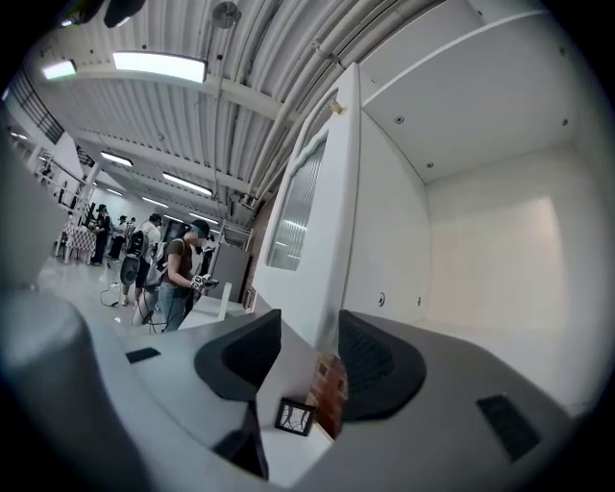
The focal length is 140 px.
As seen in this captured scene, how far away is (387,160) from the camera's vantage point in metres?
0.179

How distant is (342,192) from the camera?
12.8 centimetres

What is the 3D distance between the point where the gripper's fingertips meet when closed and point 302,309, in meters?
0.022

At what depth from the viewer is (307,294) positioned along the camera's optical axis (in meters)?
0.127

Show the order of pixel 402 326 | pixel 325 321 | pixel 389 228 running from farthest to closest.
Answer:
pixel 389 228 → pixel 325 321 → pixel 402 326

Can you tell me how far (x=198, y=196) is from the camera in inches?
130.29

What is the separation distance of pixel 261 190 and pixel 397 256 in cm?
246.9

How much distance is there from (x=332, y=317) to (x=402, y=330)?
5.7 cm

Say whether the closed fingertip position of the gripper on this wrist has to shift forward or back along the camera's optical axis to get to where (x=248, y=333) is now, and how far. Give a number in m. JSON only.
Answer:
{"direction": "back", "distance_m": 0.039}

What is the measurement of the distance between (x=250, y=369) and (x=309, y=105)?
1.379m

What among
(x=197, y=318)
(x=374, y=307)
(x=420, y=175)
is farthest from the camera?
(x=197, y=318)

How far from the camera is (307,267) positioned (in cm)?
13.5

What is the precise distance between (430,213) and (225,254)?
2462 mm

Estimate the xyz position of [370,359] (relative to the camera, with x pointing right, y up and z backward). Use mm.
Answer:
(35, -65, -62)

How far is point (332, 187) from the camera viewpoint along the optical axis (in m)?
0.142

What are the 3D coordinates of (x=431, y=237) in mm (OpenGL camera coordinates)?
(261, 5, -248)

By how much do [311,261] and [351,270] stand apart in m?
0.037

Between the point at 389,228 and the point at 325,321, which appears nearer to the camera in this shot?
the point at 325,321

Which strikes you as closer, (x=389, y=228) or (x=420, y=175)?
(x=389, y=228)

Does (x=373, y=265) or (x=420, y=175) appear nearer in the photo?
(x=373, y=265)

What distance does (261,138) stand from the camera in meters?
1.707

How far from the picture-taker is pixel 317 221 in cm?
14.2

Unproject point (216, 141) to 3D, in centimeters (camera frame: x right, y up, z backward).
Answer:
(-138.9, 152.9, -178.0)

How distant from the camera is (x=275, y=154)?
1585mm

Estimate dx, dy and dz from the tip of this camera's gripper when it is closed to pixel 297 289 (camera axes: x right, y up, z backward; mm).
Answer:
(-2, 4, -33)

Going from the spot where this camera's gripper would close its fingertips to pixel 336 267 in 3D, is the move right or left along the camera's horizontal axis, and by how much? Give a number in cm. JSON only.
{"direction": "right", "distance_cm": 3.2}

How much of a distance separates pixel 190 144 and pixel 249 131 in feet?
4.123
